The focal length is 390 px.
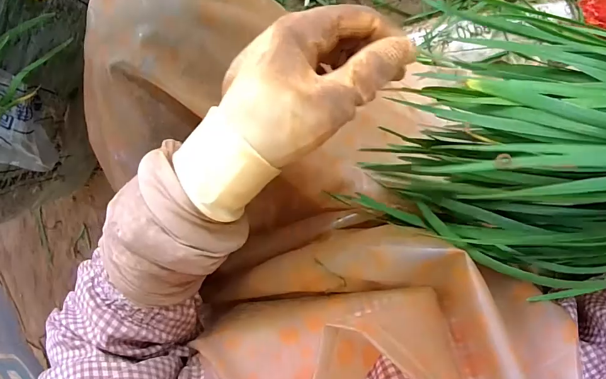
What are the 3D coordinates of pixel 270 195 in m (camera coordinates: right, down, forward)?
(-0.026, 0.005, 0.303)

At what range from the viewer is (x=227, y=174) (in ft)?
0.601

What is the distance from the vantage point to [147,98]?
0.238 meters

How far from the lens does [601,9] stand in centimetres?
41.0

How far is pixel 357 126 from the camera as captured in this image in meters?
0.354

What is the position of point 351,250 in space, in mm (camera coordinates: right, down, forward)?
(29, 37, 231)

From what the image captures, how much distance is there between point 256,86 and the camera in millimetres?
185

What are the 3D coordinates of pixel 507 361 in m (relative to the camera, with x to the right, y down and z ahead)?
(0.095, 0.089, 0.158)

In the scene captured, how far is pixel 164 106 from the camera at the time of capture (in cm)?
24.2

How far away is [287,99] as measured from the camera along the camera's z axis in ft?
0.588

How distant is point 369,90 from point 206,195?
9.7 cm

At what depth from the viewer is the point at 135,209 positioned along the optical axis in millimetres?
199

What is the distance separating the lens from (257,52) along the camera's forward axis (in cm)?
19.1
